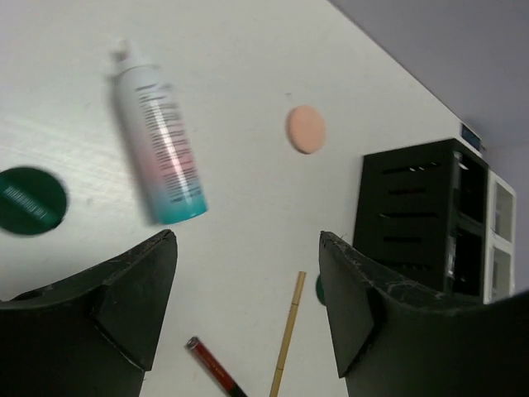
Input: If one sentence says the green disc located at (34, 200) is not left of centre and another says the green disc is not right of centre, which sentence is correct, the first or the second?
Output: The second
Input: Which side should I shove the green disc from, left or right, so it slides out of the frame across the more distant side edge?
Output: Left
